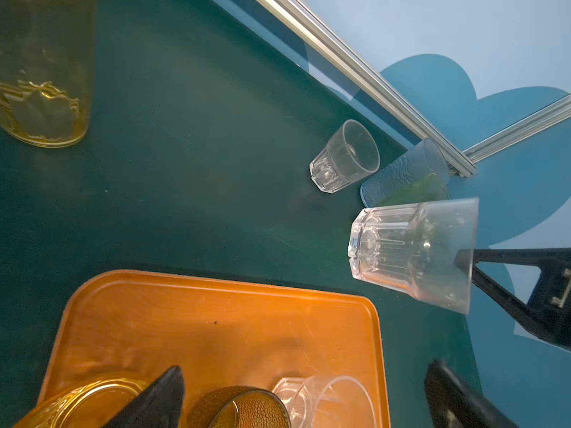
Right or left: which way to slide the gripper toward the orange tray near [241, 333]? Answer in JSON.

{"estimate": "left"}

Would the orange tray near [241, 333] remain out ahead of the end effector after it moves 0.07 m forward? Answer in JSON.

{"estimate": true}

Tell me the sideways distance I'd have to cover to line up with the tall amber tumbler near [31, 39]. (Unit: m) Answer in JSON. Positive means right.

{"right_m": -0.146}

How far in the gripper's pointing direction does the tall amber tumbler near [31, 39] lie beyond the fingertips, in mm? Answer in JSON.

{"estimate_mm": 103}

